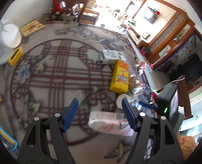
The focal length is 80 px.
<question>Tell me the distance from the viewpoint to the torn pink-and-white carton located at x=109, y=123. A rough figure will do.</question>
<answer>Roughly 0.16 m.</answer>
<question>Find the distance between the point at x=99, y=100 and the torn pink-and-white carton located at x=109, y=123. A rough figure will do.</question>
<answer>Roughly 0.10 m.</answer>
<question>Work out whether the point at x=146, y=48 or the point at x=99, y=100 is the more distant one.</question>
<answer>The point at x=146, y=48.</answer>
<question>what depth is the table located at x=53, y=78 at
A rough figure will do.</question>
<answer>Roughly 0.22 m.</answer>
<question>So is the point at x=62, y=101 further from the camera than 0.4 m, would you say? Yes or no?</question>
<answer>No.</answer>
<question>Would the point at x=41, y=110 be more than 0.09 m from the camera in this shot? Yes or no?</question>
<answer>Yes.</answer>
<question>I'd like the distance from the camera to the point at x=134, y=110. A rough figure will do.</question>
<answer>Roughly 0.08 m.</answer>
